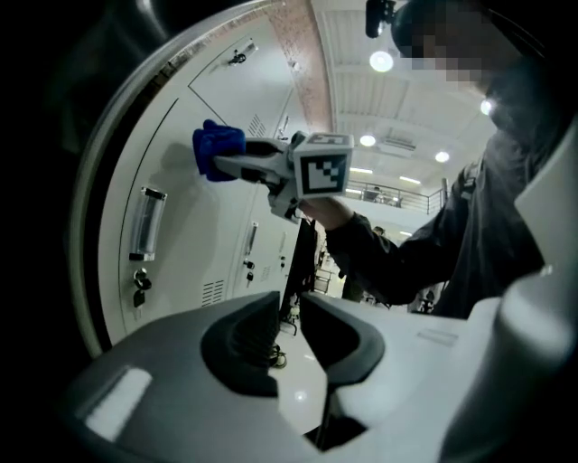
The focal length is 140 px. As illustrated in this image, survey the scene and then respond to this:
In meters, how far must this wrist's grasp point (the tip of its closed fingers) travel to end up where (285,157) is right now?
0.167

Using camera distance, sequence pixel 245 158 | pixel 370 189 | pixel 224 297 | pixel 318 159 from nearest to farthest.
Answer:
pixel 318 159 < pixel 245 158 < pixel 224 297 < pixel 370 189

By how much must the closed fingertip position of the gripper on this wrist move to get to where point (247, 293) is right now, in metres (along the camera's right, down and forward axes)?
(-0.157, 0.161, 0.324)

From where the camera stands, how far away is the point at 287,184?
6.67 inches

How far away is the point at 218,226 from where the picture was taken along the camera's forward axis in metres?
0.278

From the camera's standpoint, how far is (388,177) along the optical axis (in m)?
4.675

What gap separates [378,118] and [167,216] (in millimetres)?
5395

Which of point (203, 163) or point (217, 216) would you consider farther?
point (217, 216)

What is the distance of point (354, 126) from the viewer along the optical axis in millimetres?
3590

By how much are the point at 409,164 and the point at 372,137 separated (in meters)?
1.752

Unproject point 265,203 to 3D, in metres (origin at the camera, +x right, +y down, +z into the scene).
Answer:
(-0.082, -0.095, 0.449)

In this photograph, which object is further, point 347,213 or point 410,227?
point 410,227

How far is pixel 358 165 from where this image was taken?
4.824 meters

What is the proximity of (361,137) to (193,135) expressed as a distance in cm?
542.5

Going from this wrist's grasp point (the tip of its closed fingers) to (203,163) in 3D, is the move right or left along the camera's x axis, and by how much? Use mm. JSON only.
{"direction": "left", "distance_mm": 133}

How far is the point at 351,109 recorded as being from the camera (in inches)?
125.12

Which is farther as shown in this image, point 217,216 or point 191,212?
point 217,216

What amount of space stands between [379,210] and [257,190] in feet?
17.281

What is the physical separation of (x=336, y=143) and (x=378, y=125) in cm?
529.3

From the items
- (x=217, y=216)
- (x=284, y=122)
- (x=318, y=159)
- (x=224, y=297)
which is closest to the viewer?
(x=318, y=159)

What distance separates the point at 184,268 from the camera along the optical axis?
0.213 meters

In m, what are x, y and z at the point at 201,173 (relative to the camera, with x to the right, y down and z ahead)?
(-0.143, -0.094, 0.188)

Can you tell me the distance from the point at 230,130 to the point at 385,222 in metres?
5.423

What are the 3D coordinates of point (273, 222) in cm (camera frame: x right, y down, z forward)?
(-6.6, -3.5, 52.6)

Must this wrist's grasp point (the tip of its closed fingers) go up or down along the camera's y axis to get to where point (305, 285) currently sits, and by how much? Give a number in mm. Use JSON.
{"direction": "down", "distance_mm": 637}

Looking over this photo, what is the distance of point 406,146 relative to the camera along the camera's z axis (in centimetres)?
332.7

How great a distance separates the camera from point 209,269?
0.887 feet
